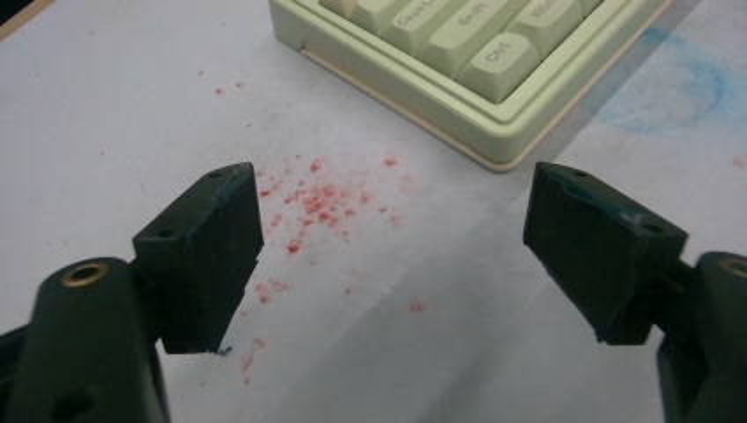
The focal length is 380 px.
Looking at this photo, what's the depth of the Ctrl key? I need it in centimeters. Answer in a sentence. Answer: From the viewpoint of this photo, the Ctrl key is 12 cm away.
I'm about to grab the Ctrl key. How wide is it? I need it in centimeters. Answer in a sentence. Answer: A gripper closing on the Ctrl key needs an opening of about 2 cm.
